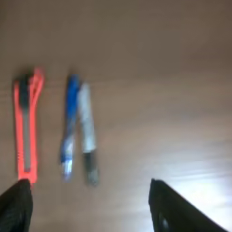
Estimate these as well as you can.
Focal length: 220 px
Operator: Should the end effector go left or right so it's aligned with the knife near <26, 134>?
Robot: That's left.
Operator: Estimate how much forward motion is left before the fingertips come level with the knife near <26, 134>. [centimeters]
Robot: 19.1 cm or so.
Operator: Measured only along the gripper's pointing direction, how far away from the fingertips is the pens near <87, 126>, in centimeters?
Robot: About 19.8 cm.
